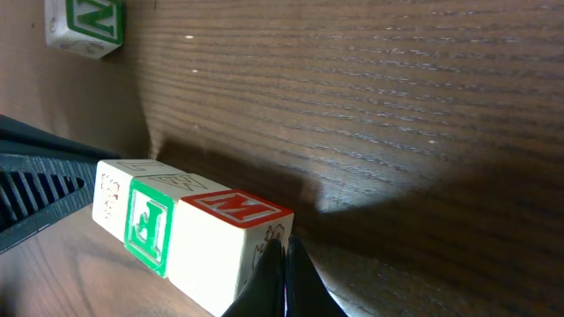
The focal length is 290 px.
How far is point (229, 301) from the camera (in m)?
0.084
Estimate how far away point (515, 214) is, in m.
0.069
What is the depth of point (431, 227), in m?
0.080
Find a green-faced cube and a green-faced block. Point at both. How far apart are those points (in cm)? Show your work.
Green-faced cube: at (83, 21), depth ≈ 15.6 cm
Green-faced block: at (150, 205), depth ≈ 10.5 cm
Offset in the image plane ≈ 11.1 cm
Depth offset = 15.6 - 10.5 = 5.1 cm
Distance = √(offset in the image plane² + depth offset²) = √(11.1² + 5.1²) = 12.2 cm
